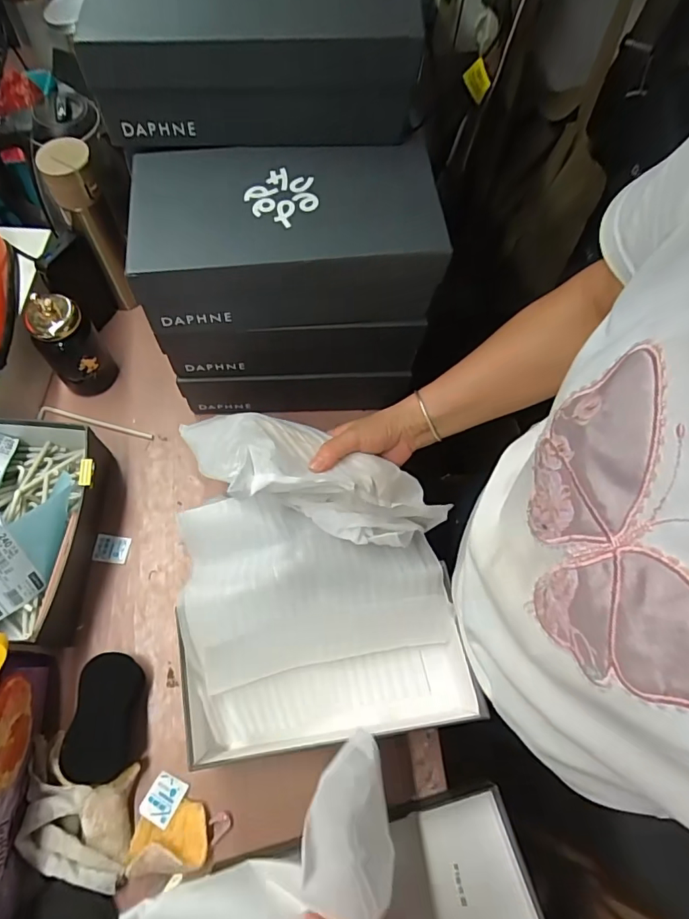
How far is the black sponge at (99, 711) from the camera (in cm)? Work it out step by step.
Opposite edges: (126, 654), (89, 786)
Actual size ≈ 15.2 cm
Size in the image = √((126 − 89)² + (786 − 654)²) = 137 px
Focal length ≈ 490 px
Distance from the camera = focal length × actual size / size in the image = 490 × 15.2 / 137 = 54.4 cm
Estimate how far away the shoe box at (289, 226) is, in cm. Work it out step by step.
Opposite edges: (128, 244), (447, 230)
Actual size ≈ 32.9 cm
Size in the image = √((447 − 128)² + (244 − 230)²) = 319 px
Distance from the camera = focal length × actual size / size in the image = 490 × 32.9 / 319 = 50.5 cm
